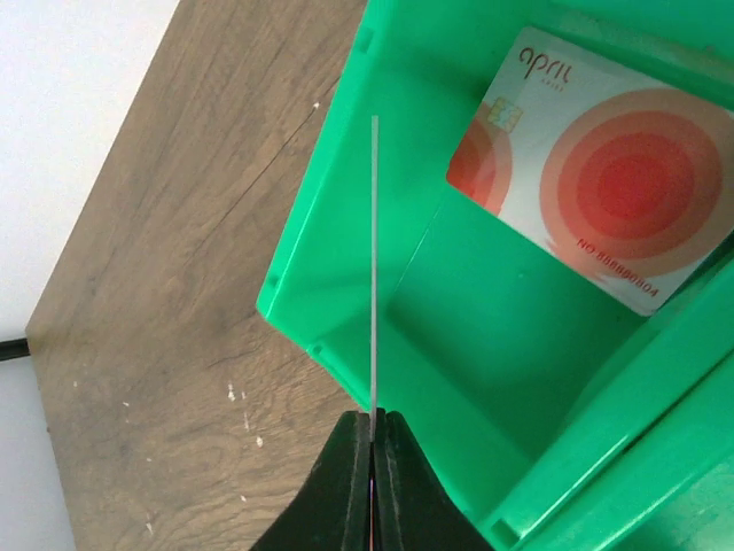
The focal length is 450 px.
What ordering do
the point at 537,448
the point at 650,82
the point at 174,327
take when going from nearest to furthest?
the point at 650,82
the point at 537,448
the point at 174,327

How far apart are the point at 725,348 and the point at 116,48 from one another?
0.437 m

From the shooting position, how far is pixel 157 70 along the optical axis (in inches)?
14.85

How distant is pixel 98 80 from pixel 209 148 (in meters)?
0.142

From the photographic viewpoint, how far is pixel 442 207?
20.5 cm

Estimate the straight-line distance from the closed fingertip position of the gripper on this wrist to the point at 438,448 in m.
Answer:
0.096

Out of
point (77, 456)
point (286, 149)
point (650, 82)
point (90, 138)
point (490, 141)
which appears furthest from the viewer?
point (77, 456)

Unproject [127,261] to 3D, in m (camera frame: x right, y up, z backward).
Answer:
(-0.245, 0.015, -0.460)

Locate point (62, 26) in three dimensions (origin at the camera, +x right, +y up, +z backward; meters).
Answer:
(-0.224, 0.184, -0.329)

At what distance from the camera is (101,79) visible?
38.3cm

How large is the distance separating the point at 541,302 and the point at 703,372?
3.88 inches

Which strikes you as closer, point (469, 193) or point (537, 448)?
point (469, 193)

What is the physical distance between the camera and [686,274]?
0.126m

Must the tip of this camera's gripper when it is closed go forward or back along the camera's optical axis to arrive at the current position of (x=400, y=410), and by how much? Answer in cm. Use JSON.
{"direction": "forward", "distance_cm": 9.4}

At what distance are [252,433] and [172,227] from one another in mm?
188

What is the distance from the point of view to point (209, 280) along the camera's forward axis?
1.168ft

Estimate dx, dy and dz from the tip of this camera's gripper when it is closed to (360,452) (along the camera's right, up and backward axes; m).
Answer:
(-0.002, 0.004, 0.020)

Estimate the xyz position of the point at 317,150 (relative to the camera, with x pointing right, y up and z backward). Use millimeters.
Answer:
(-16, 41, -148)

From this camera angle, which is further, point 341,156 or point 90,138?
point 90,138

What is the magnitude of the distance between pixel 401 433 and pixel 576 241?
9.8 cm

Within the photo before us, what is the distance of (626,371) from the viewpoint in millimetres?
94

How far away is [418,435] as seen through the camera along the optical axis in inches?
7.15

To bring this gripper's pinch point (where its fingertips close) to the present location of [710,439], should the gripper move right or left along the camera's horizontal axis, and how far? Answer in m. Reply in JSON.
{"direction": "right", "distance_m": 0.064}

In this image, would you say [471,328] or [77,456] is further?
[77,456]

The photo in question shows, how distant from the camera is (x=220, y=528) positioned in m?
0.389

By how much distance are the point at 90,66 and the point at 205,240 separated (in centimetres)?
17.9

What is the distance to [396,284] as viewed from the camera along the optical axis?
0.227 m
